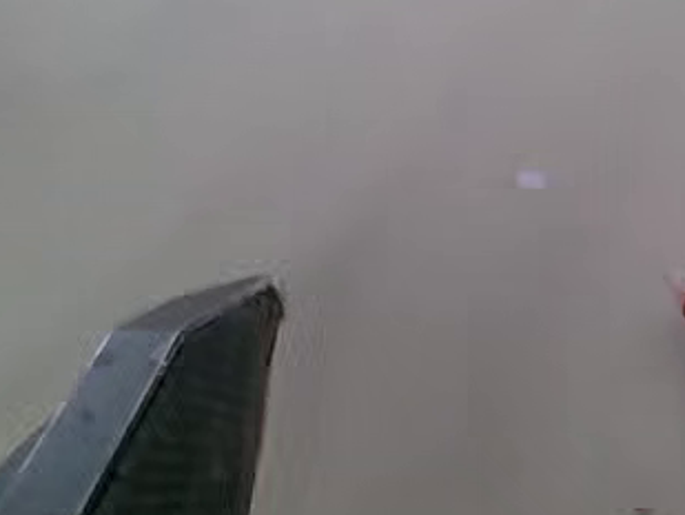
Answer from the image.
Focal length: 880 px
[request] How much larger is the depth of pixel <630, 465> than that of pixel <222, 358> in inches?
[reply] 1.8 inches
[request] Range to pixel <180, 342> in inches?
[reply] 3.1 inches
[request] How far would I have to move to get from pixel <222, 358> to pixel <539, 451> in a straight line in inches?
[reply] 2.6 inches
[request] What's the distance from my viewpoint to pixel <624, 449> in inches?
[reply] 5.2 inches
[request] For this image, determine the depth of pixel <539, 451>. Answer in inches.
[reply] 5.3 inches
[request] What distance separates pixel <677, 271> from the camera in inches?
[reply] 5.9 inches
